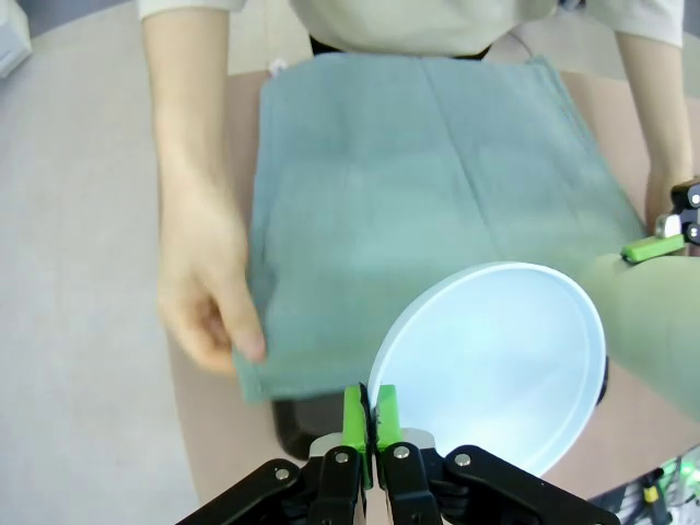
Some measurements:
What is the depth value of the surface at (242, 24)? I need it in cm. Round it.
It's 122 cm away.
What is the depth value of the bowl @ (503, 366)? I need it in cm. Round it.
It's 16 cm away.
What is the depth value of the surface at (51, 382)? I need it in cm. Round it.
It's 102 cm away.
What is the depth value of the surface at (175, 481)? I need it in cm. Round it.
It's 107 cm away.
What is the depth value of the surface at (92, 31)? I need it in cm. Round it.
It's 112 cm away.
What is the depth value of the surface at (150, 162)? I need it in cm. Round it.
It's 113 cm away.
